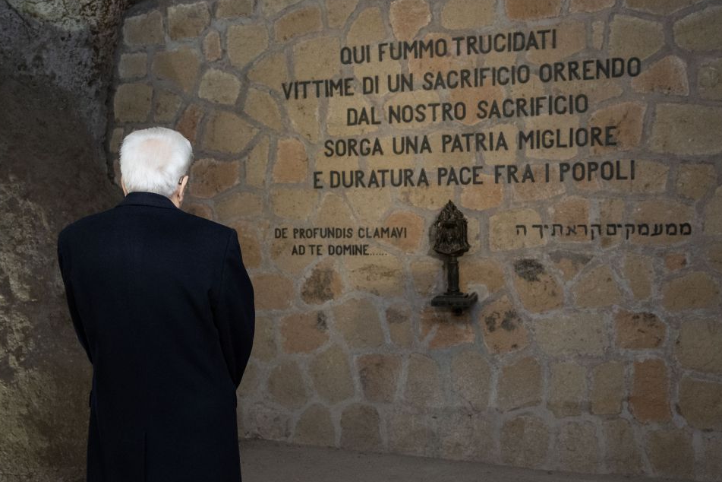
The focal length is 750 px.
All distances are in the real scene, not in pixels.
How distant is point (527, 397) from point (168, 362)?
72.6 inches

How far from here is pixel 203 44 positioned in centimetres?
350

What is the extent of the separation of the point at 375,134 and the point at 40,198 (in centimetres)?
135

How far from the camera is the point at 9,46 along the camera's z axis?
343 centimetres

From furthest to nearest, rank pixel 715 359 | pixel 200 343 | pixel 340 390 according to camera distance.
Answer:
pixel 340 390 > pixel 715 359 > pixel 200 343

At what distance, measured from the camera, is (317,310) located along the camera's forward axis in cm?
335

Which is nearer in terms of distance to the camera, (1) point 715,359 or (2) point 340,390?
(1) point 715,359

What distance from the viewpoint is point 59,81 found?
11.6ft

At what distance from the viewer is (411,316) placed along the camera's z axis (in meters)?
3.19

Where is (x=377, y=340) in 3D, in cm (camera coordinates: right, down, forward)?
(7, 43, 326)

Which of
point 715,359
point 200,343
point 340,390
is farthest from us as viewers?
point 340,390

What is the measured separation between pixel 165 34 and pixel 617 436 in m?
2.68

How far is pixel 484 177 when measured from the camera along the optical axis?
3.06 m

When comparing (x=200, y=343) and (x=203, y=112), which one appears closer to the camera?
(x=200, y=343)

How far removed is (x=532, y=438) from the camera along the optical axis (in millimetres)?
3039

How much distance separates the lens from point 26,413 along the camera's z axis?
8.02 ft

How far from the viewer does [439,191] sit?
313cm

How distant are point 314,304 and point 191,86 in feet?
3.88

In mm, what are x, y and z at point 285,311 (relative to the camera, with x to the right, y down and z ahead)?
(-345, 319, 3411)

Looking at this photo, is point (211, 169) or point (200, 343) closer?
point (200, 343)

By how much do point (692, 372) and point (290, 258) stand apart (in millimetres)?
1719

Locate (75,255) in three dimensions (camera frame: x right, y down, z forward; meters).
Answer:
(-0.62, 0.03, 1.63)

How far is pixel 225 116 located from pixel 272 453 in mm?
1539
